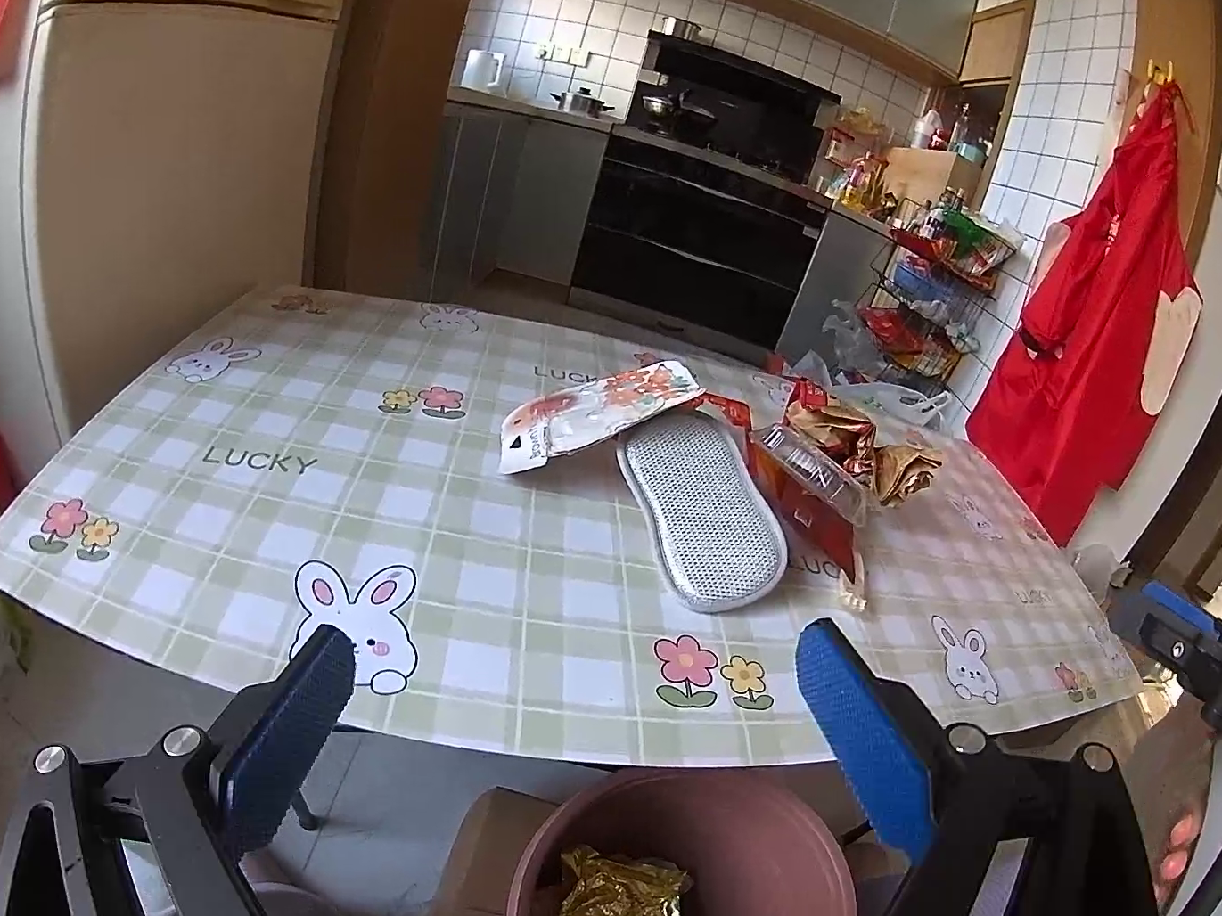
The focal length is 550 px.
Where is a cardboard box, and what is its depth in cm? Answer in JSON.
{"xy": [469, 883], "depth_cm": 45.4}
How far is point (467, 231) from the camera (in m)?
1.652
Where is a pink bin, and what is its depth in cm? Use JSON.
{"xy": [754, 803], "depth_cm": 36.7}
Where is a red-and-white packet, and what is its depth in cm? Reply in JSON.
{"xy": [602, 415], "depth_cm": 42.2}
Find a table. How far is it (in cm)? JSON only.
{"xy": [237, 500], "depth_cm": 32.9}
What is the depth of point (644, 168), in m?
1.885
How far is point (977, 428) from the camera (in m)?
1.058
